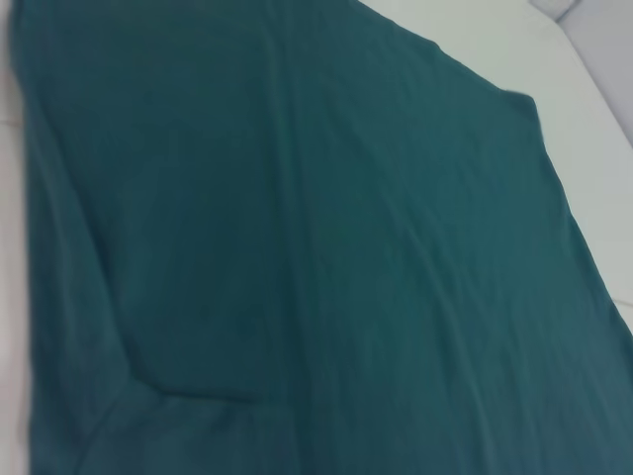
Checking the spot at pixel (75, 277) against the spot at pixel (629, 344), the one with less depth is the spot at pixel (75, 277).
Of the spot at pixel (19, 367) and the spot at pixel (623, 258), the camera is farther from the spot at pixel (623, 258).
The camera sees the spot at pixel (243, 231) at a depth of 32.3 centimetres.
